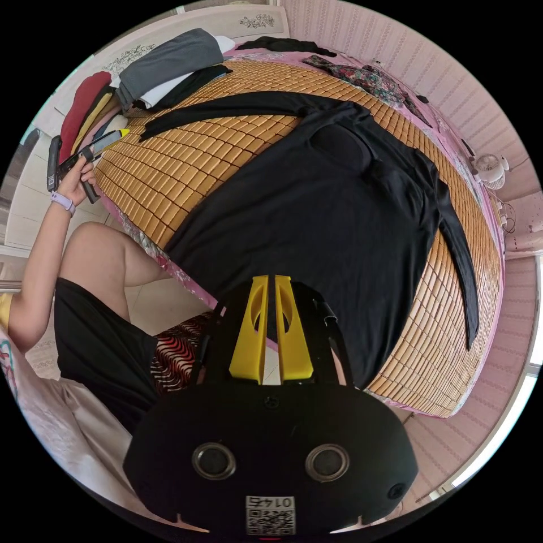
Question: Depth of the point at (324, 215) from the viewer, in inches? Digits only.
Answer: 9.5

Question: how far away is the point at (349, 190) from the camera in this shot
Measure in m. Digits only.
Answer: 0.244

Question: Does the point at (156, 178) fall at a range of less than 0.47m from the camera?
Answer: yes

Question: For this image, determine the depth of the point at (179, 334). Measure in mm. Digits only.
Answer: 411

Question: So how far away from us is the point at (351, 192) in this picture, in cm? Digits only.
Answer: 24.3

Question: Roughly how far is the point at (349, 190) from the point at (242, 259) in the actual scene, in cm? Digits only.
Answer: 22.6

